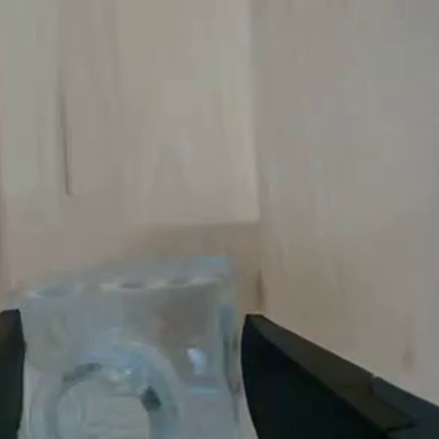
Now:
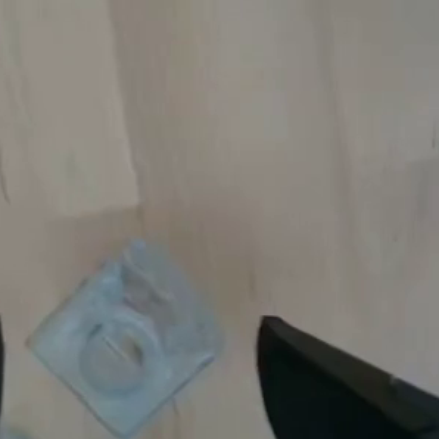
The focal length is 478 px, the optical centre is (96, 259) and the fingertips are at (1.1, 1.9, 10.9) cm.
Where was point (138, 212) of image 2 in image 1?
[254, 231]
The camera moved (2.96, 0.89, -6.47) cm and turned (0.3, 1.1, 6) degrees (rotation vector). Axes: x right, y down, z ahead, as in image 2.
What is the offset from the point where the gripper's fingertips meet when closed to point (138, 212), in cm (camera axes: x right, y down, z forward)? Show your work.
Same point in image 1: (254, 231)
Lens distortion: small
Corrected for the turn = (254, 231) rotated by (-0.3, -1.1, -6) degrees = (240, 218)
Parallax in x = 240 - 138 = 102 px
Pixels from centre = 240 - 96 = 144 px
Depth = (focal length × move right - pixels from centre × move ahead) / parallax = (478 × 2.96 - 144 × (-6.47)) / 102 = (1414.88 - (-931.68)) / 102 = 2346.56 / 102 = 23.0 cm
Right of the camera = (x - centre x) × depth / focal length = (138 - 96) × 23.0 / 478 = 2.0 cm
Down from the camera = (y - centre y) × depth / focal length = (212 - 259) × 23.0 / 478 = -2.3 cm
From the fingertips = (right, down, depth) - fingertips = (2.0, -2.3, 23.0) - (1.1, 1.9, 10.9) = (0.9, -4.2, 12.1) cm
Between the fingers? no
